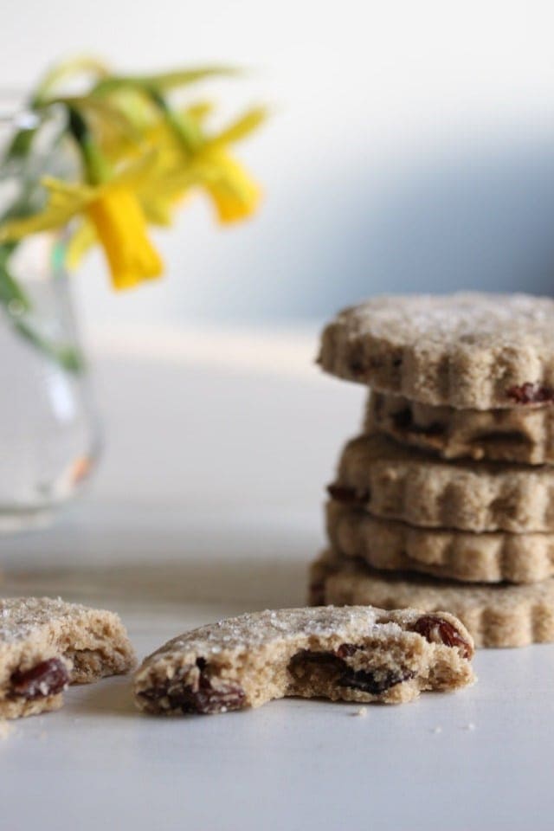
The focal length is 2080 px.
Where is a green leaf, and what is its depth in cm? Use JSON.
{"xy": [163, 79], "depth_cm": 46.1}
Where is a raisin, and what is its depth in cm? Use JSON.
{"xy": [343, 671], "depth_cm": 37.7}
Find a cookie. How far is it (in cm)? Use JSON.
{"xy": [305, 659], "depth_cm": 37.9}
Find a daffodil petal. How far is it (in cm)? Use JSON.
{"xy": [125, 238], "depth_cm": 44.5}
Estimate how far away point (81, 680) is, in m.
0.385
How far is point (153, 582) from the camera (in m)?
0.460
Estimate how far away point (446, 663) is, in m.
0.380
